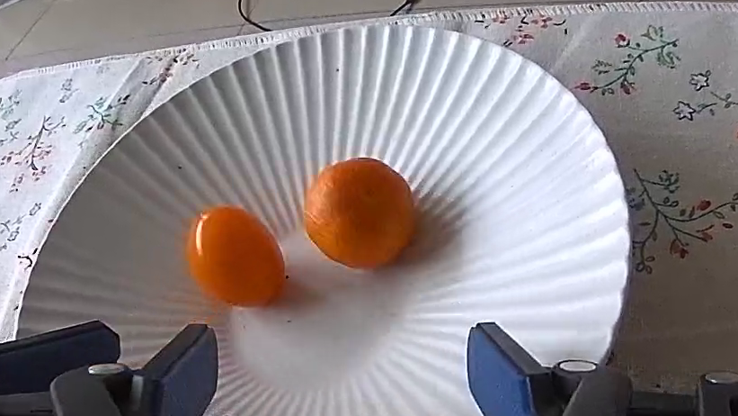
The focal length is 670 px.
1. Looking at the orange tomato at x=235, y=258, how wide is it (centimetres)? Round it. Don't use digits.
three centimetres
2. camera to the orange tomato at x=235, y=258 distance pls
Measure in centimetres. Round it. Don't use digits.
twenty-three centimetres
3. Depth estimate for the plate at x=349, y=376, please. Measure in centimetres. Round it. Don't use digits.
twenty-one centimetres
